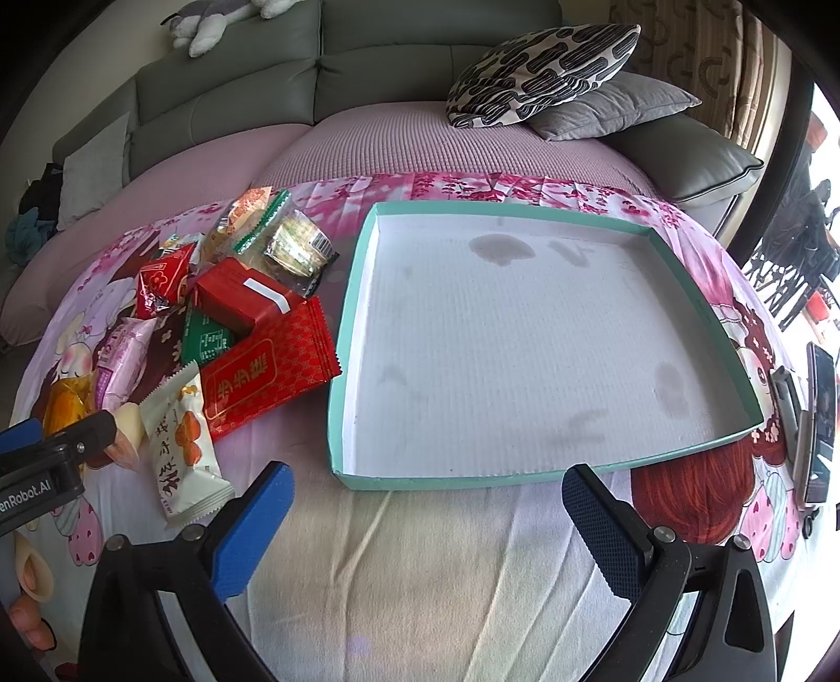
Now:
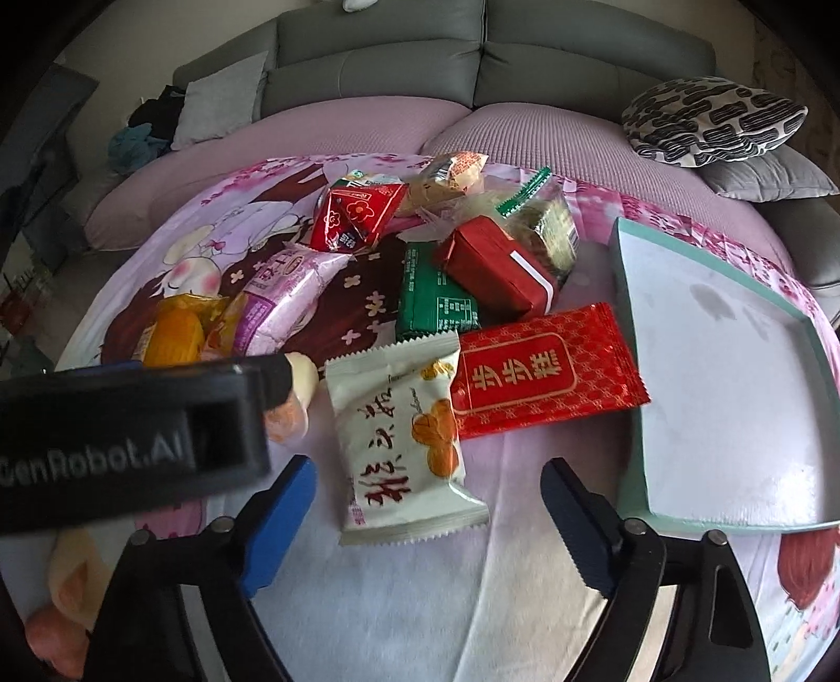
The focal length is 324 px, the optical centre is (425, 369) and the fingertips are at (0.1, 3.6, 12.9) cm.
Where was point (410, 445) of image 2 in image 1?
[175, 448]
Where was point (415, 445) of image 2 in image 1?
[177, 448]
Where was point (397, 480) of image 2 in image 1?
[173, 474]
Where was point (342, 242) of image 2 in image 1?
[159, 305]
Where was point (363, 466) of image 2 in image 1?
[159, 469]
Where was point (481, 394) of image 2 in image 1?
[221, 401]
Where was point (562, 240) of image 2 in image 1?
[300, 250]
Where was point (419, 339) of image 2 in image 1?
[178, 373]
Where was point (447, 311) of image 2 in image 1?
[206, 344]
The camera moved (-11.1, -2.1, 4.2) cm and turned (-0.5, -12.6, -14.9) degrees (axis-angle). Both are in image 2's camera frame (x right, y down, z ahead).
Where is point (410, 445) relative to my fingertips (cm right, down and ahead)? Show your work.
In image 1: (175, 448)
Lens distortion: too large to triangulate
Depth ≈ 12.8 cm
Right of the camera = (x - centre x) * depth / focal length = (410 - 425) * 12.8 / 324 = -0.6 cm
Down from the camera = (y - centre y) * depth / focal length = (445 - 369) * 12.8 / 324 = 3.0 cm
Offset = (right, down, depth) - fingertips = (-0.6, 3.0, 12.8) - (0.1, 3.6, 12.9) = (-0.7, -0.6, -0.1) cm
Between the fingers? yes
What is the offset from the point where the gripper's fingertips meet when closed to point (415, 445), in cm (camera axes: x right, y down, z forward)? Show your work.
In image 1: (177, 448)
Lens distortion: too large to triangulate
Depth ≈ 12.7 cm
Right of the camera = (x - centre x) * depth / focal length = (415 - 425) * 12.7 / 324 = -0.4 cm
Down from the camera = (y - centre y) * depth / focal length = (445 - 369) * 12.7 / 324 = 3.0 cm
Offset = (right, down, depth) - fingertips = (-0.4, 3.0, 12.7) - (0.1, 3.6, 12.9) = (-0.5, -0.6, -0.2) cm
Between the fingers? yes
